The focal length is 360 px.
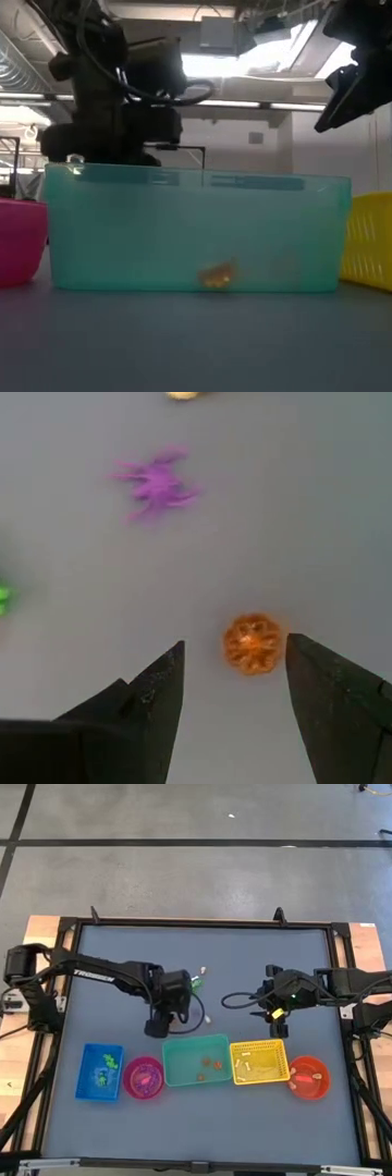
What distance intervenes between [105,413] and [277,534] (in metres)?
0.08

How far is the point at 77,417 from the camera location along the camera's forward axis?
0.14m

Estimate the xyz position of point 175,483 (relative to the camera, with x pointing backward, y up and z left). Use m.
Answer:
(-0.137, 0.040, 0.008)

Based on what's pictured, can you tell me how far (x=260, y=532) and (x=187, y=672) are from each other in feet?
0.20

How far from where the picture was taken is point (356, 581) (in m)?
0.14

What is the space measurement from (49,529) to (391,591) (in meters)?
0.14

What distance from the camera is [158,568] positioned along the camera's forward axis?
0.14 m

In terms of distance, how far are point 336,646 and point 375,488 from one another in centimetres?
6.2

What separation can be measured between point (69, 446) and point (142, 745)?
123 mm

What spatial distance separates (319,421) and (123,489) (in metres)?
0.08

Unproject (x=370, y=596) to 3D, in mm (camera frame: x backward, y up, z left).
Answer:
(-136, -3, -67)

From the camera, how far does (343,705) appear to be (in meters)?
0.07

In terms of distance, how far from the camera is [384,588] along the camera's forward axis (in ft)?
0.45

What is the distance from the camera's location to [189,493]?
0.14 m

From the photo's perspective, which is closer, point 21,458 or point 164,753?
point 164,753

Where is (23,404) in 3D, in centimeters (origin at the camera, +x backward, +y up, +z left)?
(-14.3, 7.3, 6.9)

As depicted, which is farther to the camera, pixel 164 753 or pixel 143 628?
pixel 143 628

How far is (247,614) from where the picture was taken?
0.14 meters

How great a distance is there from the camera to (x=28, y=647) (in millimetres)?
145

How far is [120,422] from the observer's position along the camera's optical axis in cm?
14.0
